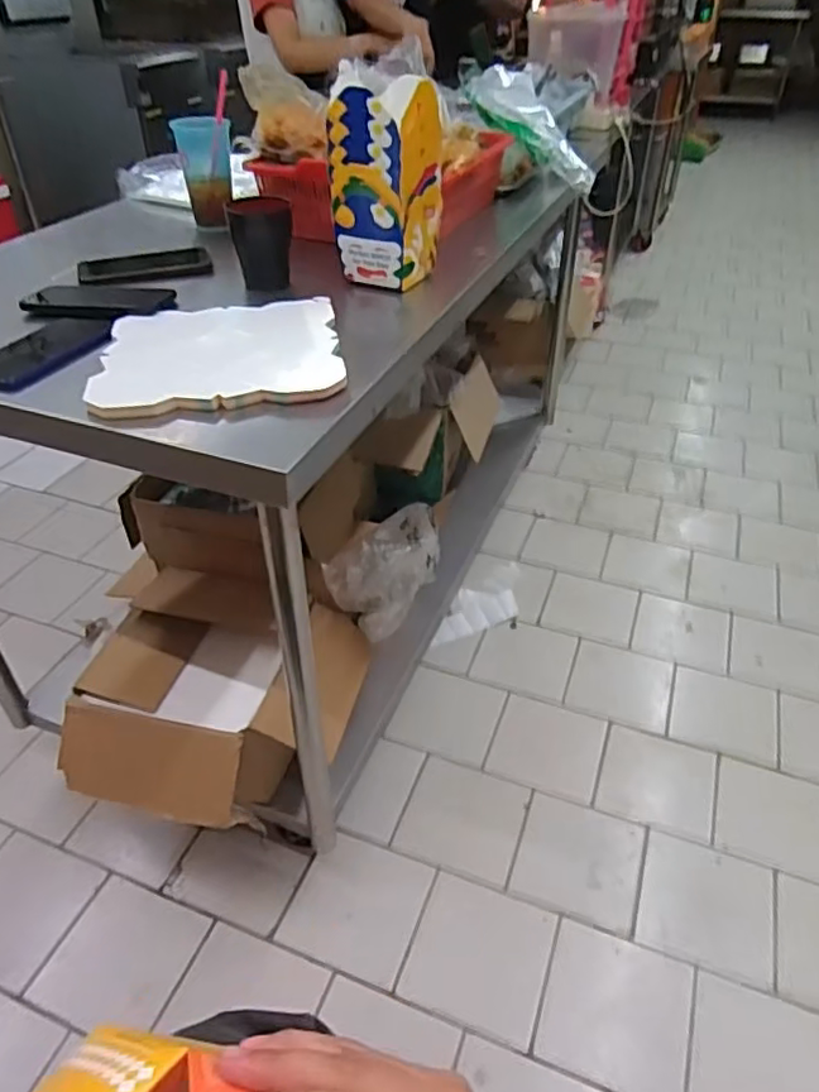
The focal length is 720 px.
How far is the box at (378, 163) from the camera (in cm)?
88.6
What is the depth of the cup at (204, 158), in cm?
111.8
